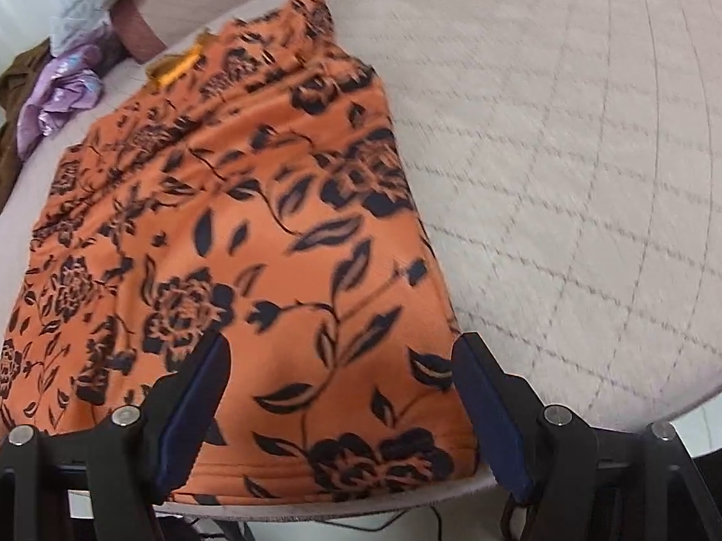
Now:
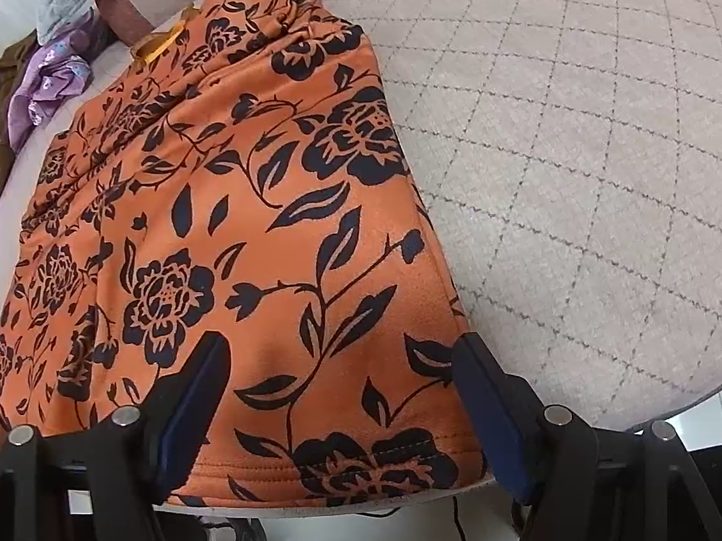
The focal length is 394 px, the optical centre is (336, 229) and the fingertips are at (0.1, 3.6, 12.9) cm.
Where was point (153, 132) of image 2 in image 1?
[173, 155]
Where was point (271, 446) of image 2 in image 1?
[286, 446]
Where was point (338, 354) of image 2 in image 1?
[349, 364]
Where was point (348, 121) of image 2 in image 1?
[361, 158]
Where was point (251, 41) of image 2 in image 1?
[268, 74]
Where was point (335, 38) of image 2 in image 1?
[350, 78]
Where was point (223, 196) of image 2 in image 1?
[243, 220]
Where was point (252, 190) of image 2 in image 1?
[271, 217]
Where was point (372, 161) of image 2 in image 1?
[383, 197]
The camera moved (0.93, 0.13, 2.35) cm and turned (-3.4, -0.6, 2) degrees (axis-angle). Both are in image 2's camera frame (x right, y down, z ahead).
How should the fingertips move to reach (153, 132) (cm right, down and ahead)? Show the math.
In image 1: (173, 155)
Lens distortion: too large to triangulate
Depth by eye ≈ 28.8 cm
Right of the camera ≈ -14.8 cm
Down from the camera ≈ -7.9 cm
From the fingertips = (right, down, depth) - fingertips = (-14.8, -7.9, 28.8) - (0.1, 3.6, 12.9) = (-14.9, -11.5, 15.9) cm
Would the fingertips close on that exact spot? no
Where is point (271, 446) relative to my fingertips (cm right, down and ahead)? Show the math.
In image 1: (286, 446)
Lens distortion: too large to triangulate
Depth by eye ≈ 14.8 cm
Right of the camera ≈ -2.8 cm
Down from the camera ≈ 9.2 cm
From the fingertips = (right, down, depth) - fingertips = (-2.8, 9.2, 14.8) - (0.1, 3.6, 12.9) = (-2.9, 5.6, 1.9) cm
Would the fingertips close on that exact spot? no
